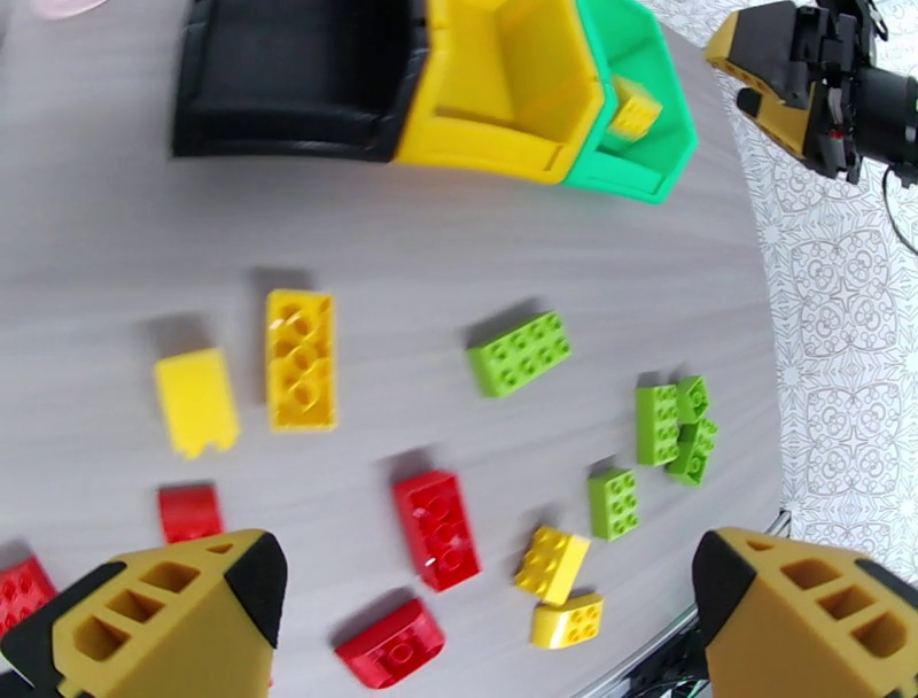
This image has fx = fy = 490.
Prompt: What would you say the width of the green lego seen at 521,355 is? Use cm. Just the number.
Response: 3.1

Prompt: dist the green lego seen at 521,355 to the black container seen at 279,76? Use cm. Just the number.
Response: 22.2

